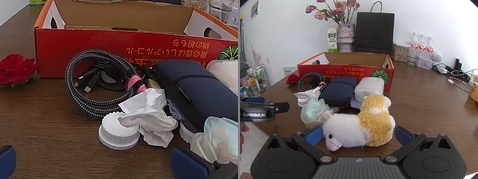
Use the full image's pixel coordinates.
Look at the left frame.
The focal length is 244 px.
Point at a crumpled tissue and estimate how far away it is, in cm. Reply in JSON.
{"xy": [149, 117], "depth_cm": 21.7}
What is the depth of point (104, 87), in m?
0.317
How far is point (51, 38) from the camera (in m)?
0.297
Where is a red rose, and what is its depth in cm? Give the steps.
Location: (14, 70)
Edge pixels: (14, 53), (14, 86)
Span in pixels = 86 - 53 = 33 px
Actual span ~ 4.1 cm
Distance = focal length * actual span / span in pixels = 244 * 4.1 / 33 = 30.3 cm
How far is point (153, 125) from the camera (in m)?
0.220
